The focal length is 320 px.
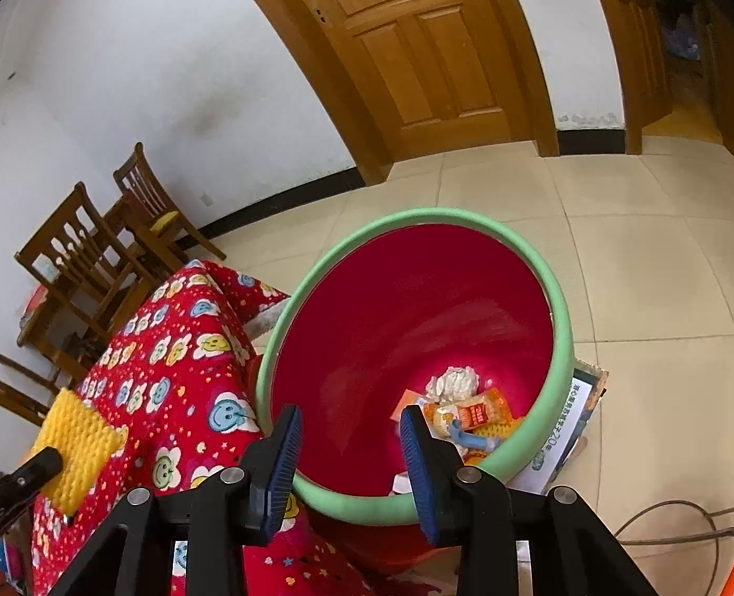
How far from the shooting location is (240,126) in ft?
4.862

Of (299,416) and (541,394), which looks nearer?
(299,416)

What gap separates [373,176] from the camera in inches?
62.49

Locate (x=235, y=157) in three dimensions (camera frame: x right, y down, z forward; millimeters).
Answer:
(-750, -838, 1657)

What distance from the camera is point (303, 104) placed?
134.1cm

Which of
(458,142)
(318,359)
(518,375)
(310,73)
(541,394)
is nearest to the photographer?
(541,394)

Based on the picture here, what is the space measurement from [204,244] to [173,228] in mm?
243

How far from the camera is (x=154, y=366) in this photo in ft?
0.908

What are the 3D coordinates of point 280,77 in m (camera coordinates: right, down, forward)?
(-0.390, -1.054, 1.230)

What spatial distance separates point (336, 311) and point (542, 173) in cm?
123.6

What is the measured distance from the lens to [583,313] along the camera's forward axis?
695mm

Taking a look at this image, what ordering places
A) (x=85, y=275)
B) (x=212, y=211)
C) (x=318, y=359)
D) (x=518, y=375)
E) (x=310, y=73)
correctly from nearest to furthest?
(x=318, y=359) → (x=518, y=375) → (x=85, y=275) → (x=310, y=73) → (x=212, y=211)

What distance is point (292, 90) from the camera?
1.282 metres

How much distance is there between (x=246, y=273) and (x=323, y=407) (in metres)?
1.429

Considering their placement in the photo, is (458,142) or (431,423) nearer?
(431,423)

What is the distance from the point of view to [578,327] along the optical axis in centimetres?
67.9

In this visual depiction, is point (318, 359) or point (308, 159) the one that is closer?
point (318, 359)

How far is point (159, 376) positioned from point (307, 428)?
153 millimetres

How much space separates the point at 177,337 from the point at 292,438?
25.7 cm

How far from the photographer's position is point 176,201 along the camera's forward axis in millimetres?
2024

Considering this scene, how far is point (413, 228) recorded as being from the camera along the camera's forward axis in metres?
0.282

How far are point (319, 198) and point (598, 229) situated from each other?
4.666ft

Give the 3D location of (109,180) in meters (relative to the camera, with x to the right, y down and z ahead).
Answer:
(-2.093, -1.046, 1.917)
